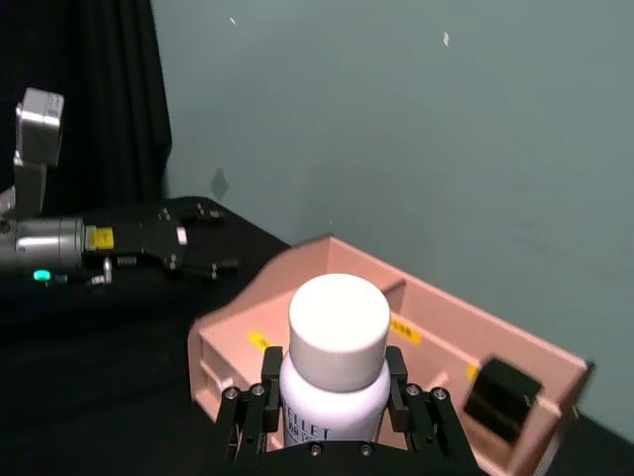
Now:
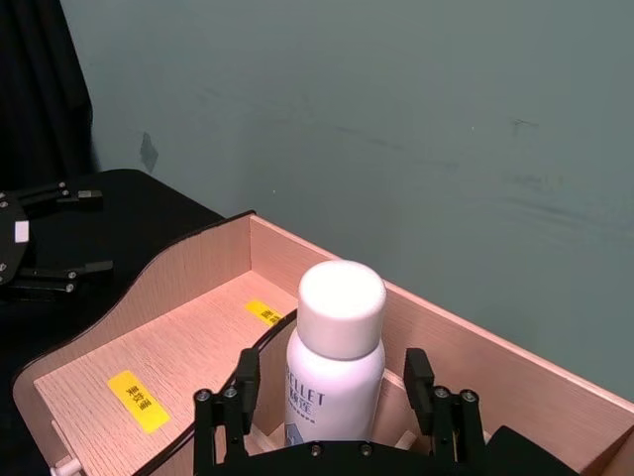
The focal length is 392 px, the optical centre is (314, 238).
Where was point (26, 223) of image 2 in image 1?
[183, 231]
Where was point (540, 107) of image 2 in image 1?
[535, 174]
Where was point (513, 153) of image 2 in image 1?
[517, 204]
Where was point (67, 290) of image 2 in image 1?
[212, 276]
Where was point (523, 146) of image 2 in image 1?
[524, 199]
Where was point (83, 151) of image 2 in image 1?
[158, 179]
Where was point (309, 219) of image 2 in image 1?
[358, 245]
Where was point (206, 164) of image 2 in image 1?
[272, 197]
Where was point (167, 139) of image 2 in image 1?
[240, 175]
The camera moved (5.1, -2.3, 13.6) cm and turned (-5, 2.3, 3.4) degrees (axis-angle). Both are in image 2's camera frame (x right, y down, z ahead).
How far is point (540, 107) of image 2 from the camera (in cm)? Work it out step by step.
Same point in image 1: (535, 174)
Lens distortion: small
Without the rotation = (535, 174) rotated by (5, -2.3, -3.4) degrees = (514, 127)
Shift in x = 514 - 540 = -26 px
Pixels from centre = 514 - 314 = 200 px
Depth = (focal length * move right - pixels from centre * move ahead) / shift = (392 * 5.1 - 200 * 13.6) / (-26) = (1999.2 - 2720) / (-26) = -720.8 / (-26) = 27.7 cm
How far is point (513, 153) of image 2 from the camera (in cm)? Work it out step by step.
Same point in image 1: (517, 204)
Lens distortion: small
Without the rotation = (517, 204) rotated by (5, -2.3, -3.4) degrees = (497, 159)
Shift in x = 497 - 513 = -16 px
Pixels from centre = 497 - 314 = 183 px
Depth = (focal length * move right - pixels from centre * move ahead) / shift = (392 * 5.1 - 183 * 13.6) / (-16) = (1999.2 - 2488.8) / (-16) = -489.6 / (-16) = 30.6 cm
